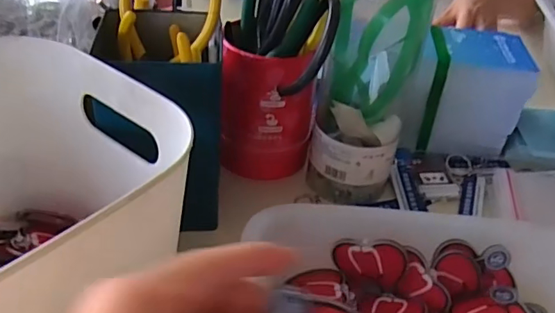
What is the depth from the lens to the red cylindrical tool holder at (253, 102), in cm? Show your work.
Edge pixels: (268, 57), (264, 179)
Real span across the line of sight ≈ 10.9 cm
Span in pixels = √((268 − 264)² + (179 − 57)²) = 122 px
Focal length ≈ 510 px
Depth = focal length × real span ÷ span in pixels = 510 × 10.9 ÷ 122 = 45.6 cm
